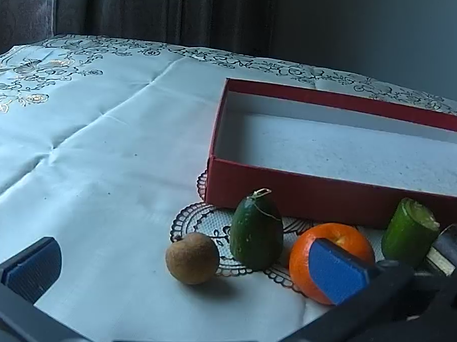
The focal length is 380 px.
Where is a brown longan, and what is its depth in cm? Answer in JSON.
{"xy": [192, 258], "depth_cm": 17.7}
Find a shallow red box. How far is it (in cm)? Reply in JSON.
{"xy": [377, 205], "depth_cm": 21.7}
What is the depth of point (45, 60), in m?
0.516
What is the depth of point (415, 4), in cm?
93.4
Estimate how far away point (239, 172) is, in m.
0.225
